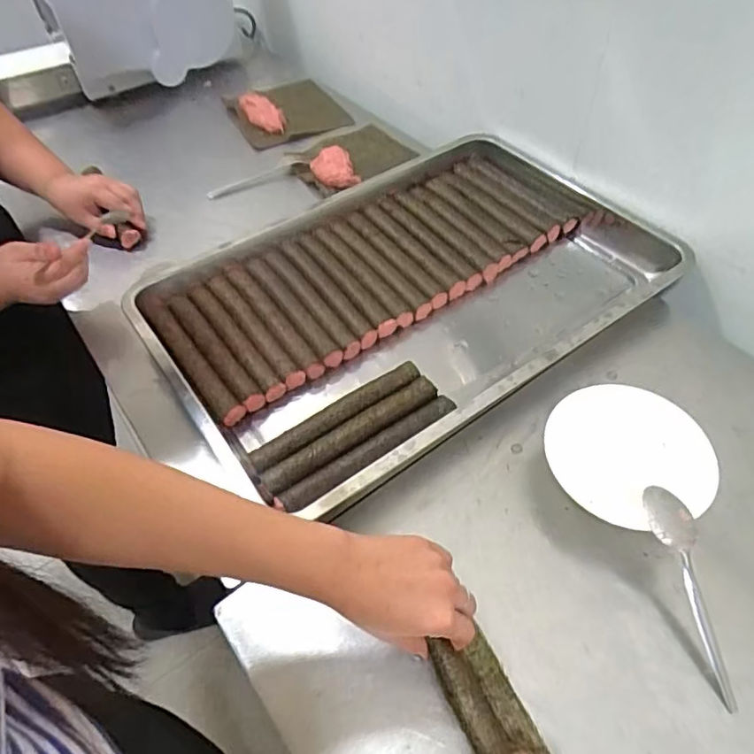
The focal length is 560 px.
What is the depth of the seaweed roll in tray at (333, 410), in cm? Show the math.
Opposite edges: (251, 465), (415, 366)
Physical span across the line of sight ≈ 19.9 cm
Apparent span = √((415 - 251)² + (465 - 366)²) = 192 px
Distance = focal length · physical span / apparent span = 560 · 19.9 / 192 = 58.0 cm
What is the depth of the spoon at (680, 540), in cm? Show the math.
Opposite edges: (644, 490), (737, 709)
Physical span across the line of sight ≈ 18.9 cm
Apparent span = √((737 - 644)² + (709 - 490)²) = 238 px
Distance = focal length · physical span / apparent span = 560 · 18.9 / 238 = 44.5 cm
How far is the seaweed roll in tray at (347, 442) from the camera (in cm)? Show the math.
Opposite edges: (260, 490), (433, 383)
Physical span across the line of sight ≈ 20.4 cm
Apparent span = √((433 - 260)² + (490 - 383)²) = 203 px
Distance = focal length · physical span / apparent span = 560 · 20.4 / 203 = 56.3 cm
